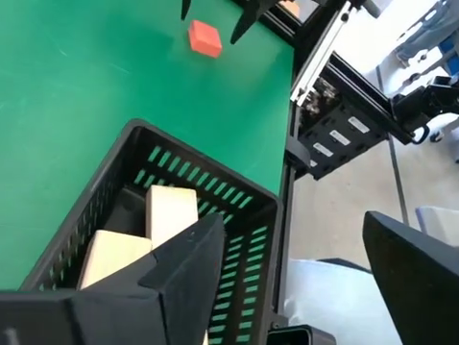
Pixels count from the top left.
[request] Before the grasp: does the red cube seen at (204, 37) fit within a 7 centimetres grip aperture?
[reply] yes
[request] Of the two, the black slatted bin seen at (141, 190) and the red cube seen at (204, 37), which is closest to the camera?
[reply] black slatted bin
